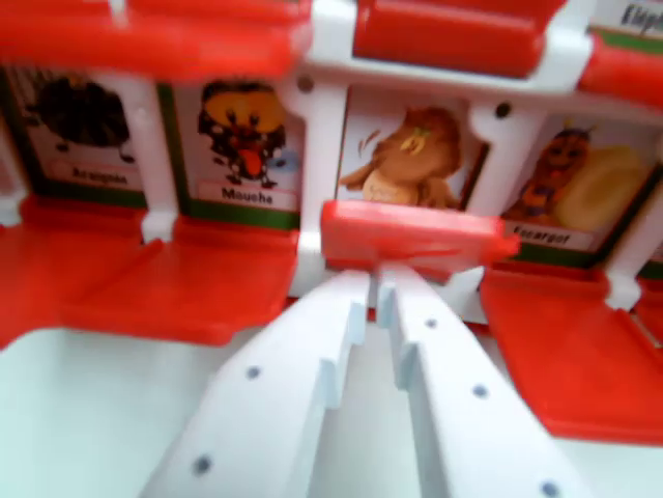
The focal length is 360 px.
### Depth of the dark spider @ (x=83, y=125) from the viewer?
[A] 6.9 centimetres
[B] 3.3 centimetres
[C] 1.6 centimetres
[A] 6.9 centimetres

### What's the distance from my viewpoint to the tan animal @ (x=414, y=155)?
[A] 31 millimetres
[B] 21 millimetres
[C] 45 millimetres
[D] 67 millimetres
[D] 67 millimetres

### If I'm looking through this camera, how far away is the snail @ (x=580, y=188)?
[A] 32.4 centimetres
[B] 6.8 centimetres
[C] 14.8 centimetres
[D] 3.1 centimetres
[B] 6.8 centimetres

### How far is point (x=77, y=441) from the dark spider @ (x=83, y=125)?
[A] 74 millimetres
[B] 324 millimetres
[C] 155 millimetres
[A] 74 millimetres

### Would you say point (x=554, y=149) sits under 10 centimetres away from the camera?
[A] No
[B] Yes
[B] Yes

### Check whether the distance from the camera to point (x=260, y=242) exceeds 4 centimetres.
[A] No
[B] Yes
[B] Yes

